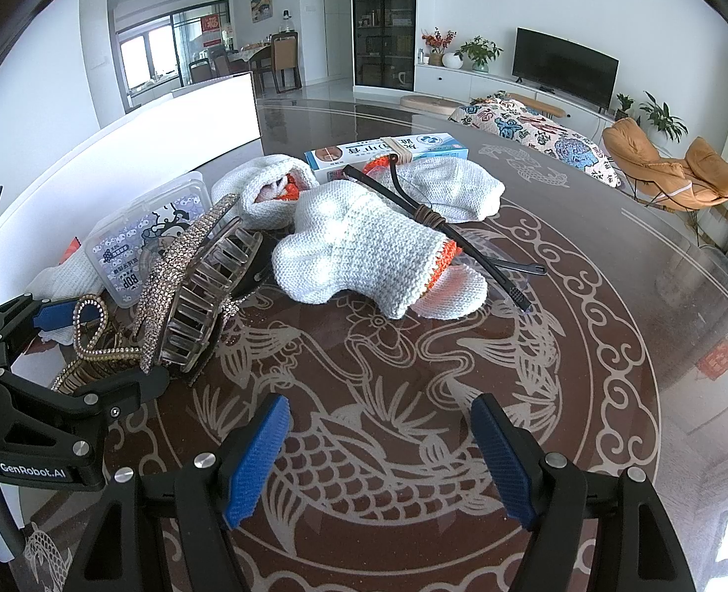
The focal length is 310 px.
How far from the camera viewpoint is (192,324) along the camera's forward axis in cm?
12.7

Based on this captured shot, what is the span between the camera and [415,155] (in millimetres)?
239

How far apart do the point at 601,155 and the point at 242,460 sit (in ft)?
2.645

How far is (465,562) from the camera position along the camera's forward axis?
0.245 feet

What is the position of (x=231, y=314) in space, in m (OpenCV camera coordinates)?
(-0.071, 0.009, 0.152)

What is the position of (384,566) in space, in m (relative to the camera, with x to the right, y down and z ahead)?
(0.006, 0.096, 0.077)

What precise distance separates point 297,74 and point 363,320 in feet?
15.028

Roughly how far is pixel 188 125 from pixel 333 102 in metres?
0.314

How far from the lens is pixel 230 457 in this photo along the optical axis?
72 mm

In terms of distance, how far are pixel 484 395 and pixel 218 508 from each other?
95mm

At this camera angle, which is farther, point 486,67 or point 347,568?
point 486,67

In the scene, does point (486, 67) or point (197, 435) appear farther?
point (486, 67)

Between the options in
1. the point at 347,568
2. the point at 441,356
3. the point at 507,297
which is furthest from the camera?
the point at 507,297

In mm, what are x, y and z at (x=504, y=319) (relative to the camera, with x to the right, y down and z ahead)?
(74, 12, 149)

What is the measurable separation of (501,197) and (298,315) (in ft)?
0.647

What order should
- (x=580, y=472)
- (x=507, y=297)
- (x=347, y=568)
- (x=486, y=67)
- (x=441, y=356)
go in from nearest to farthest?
(x=580, y=472) < (x=347, y=568) < (x=441, y=356) < (x=507, y=297) < (x=486, y=67)

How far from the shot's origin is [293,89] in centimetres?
348.0

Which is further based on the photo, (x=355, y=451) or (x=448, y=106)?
(x=448, y=106)

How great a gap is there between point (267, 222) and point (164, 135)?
243 mm

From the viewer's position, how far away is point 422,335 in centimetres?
14.5

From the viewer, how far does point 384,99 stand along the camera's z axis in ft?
8.609

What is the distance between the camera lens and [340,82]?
3544 millimetres

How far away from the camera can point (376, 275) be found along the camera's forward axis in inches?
5.27
